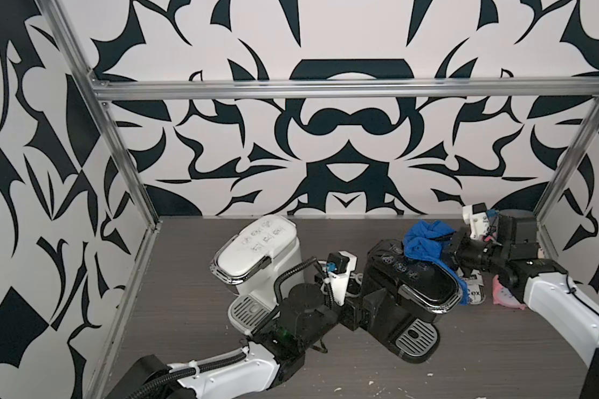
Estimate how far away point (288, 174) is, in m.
1.142
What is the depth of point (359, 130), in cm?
104.7
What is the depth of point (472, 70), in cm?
92.6
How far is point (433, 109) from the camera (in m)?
1.003
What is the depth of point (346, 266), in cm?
70.9
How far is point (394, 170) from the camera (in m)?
1.139
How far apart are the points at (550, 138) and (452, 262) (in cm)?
53.8
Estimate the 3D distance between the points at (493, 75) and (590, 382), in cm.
72.7
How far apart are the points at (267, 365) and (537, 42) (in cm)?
86.8
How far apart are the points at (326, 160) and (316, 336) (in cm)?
57.6
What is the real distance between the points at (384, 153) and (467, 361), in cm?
57.1
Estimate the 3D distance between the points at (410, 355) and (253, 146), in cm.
66.0
